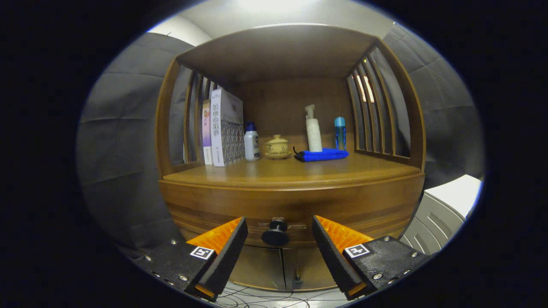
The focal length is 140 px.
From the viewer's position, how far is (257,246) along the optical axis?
0.672 ft

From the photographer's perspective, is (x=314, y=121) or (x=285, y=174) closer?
(x=285, y=174)

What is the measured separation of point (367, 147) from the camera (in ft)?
1.282

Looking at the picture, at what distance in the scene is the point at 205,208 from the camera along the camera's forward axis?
0.694 ft

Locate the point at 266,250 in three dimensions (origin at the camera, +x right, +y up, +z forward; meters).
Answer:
(-0.022, -0.189, 0.203)

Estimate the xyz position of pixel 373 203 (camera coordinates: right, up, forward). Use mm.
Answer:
(150, -79, 172)

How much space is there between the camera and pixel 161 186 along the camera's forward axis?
0.736ft

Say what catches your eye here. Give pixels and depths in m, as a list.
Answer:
- dark round knob [275,235]: 0.151 m
- countertop stand books [224,128]: 0.357 m
- small white bottle [251,142]: 0.404 m
- folded blue cloth [322,155]: 0.356 m
- white pump bottle [313,130]: 0.432 m
- blue bottle [340,132]: 0.409 m

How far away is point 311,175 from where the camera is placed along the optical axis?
22.2 centimetres

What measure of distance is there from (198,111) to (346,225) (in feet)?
1.642

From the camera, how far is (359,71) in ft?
1.019

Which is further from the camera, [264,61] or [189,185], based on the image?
[264,61]

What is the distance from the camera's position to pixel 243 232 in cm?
12.9

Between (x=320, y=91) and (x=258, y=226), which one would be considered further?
(x=320, y=91)

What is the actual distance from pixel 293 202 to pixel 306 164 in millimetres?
143

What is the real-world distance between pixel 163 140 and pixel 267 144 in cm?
29.3

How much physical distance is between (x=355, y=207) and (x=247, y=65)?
52.5 centimetres

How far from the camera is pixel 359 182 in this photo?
180mm
